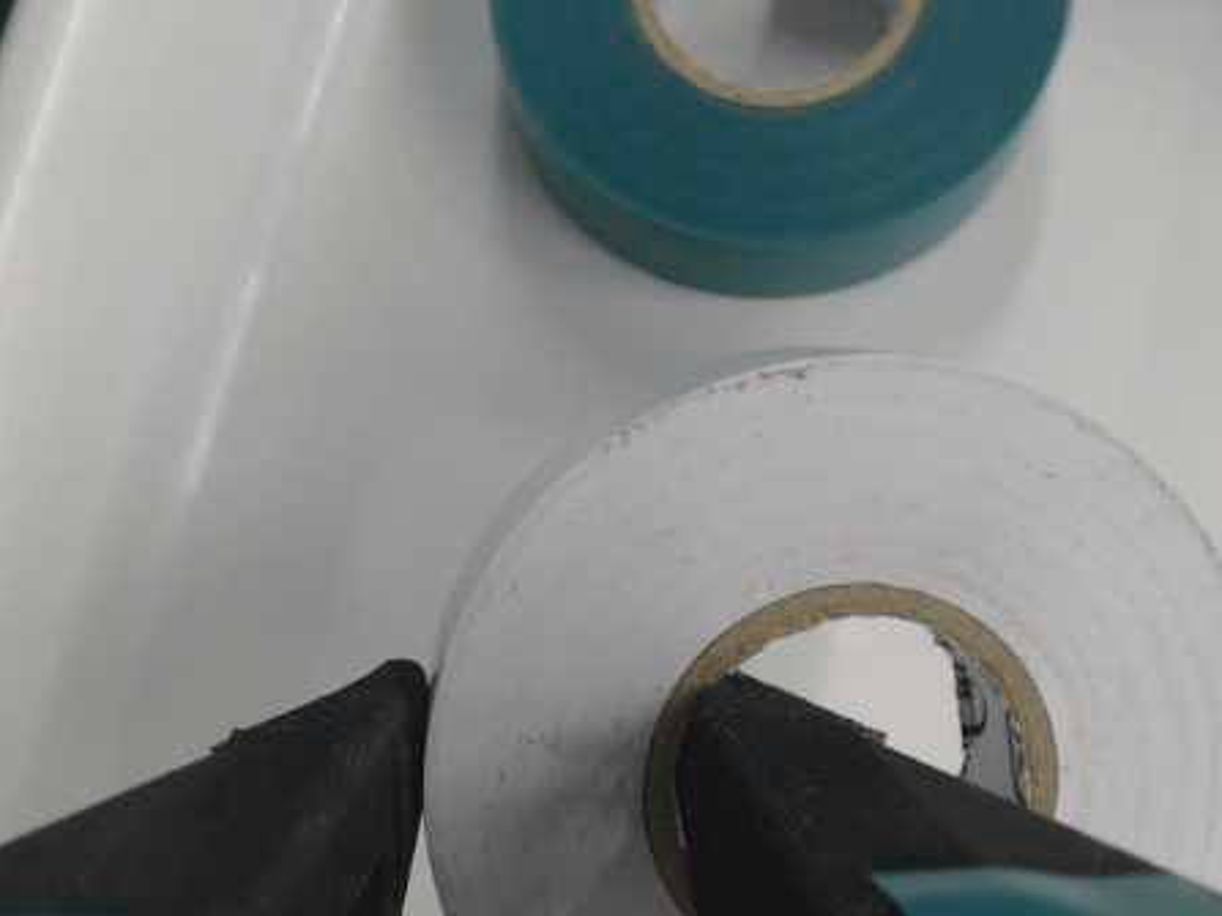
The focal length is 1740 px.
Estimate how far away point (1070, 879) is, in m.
0.092
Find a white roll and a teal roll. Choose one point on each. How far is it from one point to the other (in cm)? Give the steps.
White roll: pixel (810, 471), depth ≈ 13.5 cm
Teal roll: pixel (725, 192), depth ≈ 21.1 cm
Offset in the image plane ≈ 4.2 cm
Depth offset = 21.1 − 13.5 = 7.6 cm
Total distance = √(offset in the image plane² + depth offset²) = √(4.2² + 7.6²) = 8.7 cm
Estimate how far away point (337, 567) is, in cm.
22.7
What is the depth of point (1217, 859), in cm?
14.0
